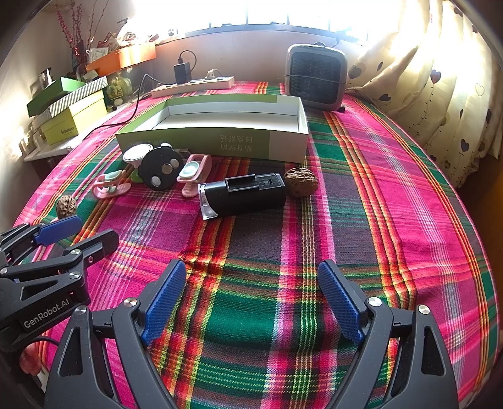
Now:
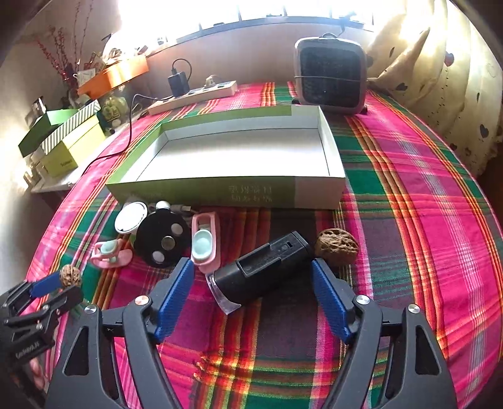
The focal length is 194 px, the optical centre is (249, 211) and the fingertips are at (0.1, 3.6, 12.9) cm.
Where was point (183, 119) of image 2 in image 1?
[185, 97]
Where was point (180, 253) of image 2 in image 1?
[173, 182]
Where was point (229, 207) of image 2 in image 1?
[218, 156]
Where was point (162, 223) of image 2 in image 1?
[164, 156]
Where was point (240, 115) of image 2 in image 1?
[233, 99]
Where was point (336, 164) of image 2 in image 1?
[304, 130]
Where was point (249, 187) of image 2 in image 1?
[235, 137]
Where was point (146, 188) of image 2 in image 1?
[152, 137]
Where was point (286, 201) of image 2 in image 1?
[262, 151]
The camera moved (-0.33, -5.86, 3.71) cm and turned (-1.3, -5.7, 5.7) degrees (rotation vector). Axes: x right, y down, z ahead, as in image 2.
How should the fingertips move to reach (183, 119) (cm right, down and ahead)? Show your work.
Match in image 1: (185, 97)
Lens distortion: too large to triangulate
Estimated depth ≈ 25.4 cm
Right of the camera ≈ -9.9 cm
Down from the camera ≈ -13.7 cm
Offset = (right, down, depth) - fingertips = (-9.9, -13.7, 25.4) - (0.1, 3.6, 12.9) = (-10.0, -17.3, 12.5) cm
Between the fingers? no
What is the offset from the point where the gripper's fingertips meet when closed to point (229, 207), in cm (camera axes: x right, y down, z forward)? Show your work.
Match in image 1: (218, 156)
Lens distortion: small
Corrected for the turn = (218, 156) rotated by (1.3, 5.7, -5.7) degrees = (232, 154)
Parallax in y = 154 - 207 = -53 px
Pixels from centre = 154 - 211 = -57 px
Depth = (focal length × move down - pixels from centre × move ahead) / parallax = (194 × (-5.86) - (-57) × 3.71) / (-53) = (-1136.84 - (-211.47)) / (-53) = -925.37 / (-53) = 17.5 cm
Right of the camera = (x - centre x) × depth / focal length = (229 - 249) × 17.5 / 194 = -1.8 cm
Down from the camera = (y - centre y) × depth / focal length = (207 - 211) × 17.5 / 194 = -0.4 cm
Offset = (right, down, depth) - fingertips = (-1.8, -0.4, 17.5) - (0.1, 3.6, 12.9) = (-1.9, -4.0, 4.6) cm
Between the fingers? no
